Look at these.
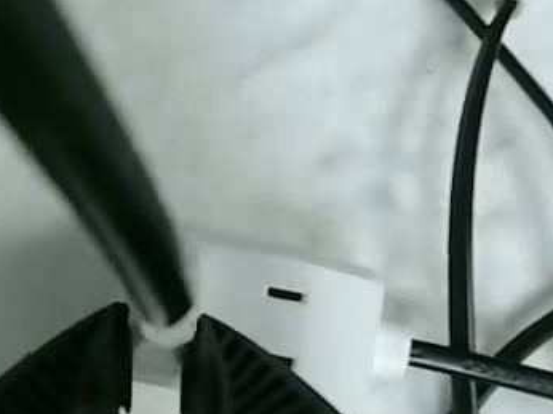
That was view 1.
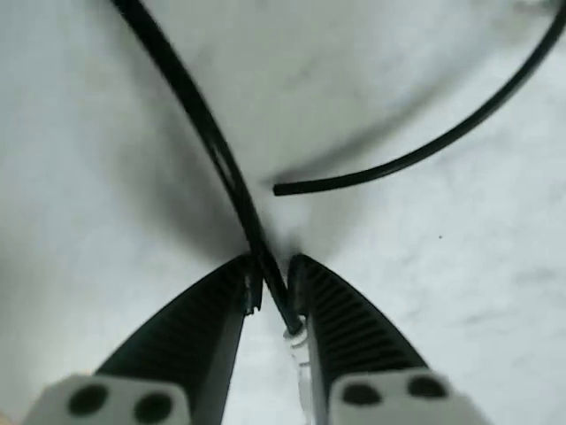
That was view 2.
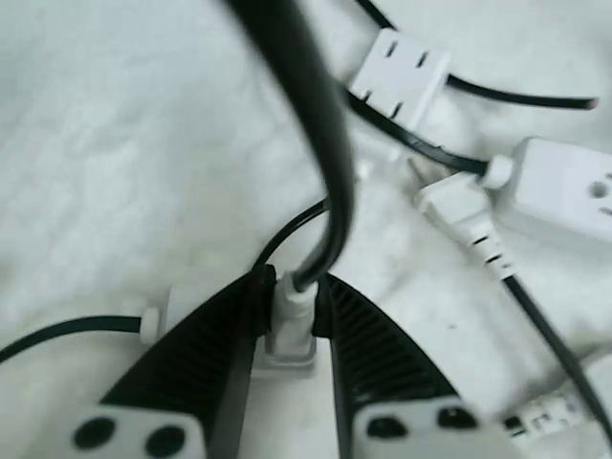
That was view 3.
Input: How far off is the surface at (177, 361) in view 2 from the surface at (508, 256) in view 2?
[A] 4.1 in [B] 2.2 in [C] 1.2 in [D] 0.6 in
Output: [A]
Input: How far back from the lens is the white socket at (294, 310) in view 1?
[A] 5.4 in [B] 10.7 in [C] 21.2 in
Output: [A]
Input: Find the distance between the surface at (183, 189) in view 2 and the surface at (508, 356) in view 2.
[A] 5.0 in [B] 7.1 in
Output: [A]
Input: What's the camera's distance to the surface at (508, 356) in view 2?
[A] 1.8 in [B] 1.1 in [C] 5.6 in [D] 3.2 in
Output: [C]
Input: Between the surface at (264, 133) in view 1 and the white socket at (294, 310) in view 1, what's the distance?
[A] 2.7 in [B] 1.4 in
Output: [B]
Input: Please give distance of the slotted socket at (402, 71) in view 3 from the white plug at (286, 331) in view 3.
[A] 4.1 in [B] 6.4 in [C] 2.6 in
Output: [A]
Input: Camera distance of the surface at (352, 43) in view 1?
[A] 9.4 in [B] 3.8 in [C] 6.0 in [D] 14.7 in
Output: [C]
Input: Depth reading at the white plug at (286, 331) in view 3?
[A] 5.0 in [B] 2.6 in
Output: [A]
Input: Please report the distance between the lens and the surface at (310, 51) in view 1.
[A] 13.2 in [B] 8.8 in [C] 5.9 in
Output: [C]
